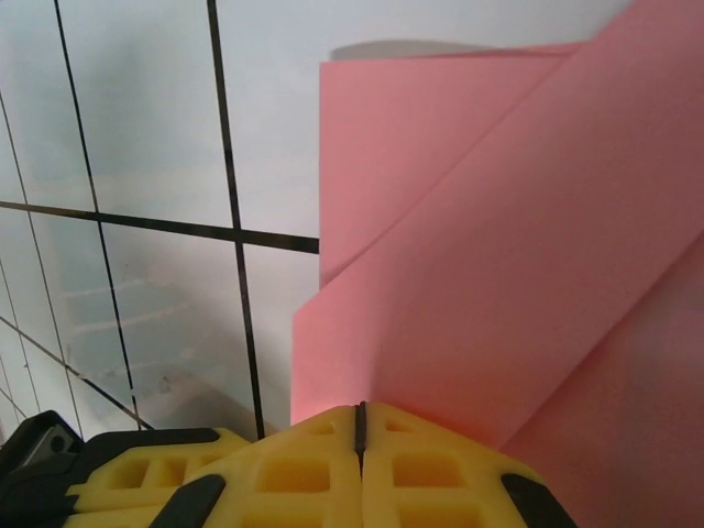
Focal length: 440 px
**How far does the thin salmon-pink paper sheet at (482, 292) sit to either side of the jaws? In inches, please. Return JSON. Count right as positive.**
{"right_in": 0.8}

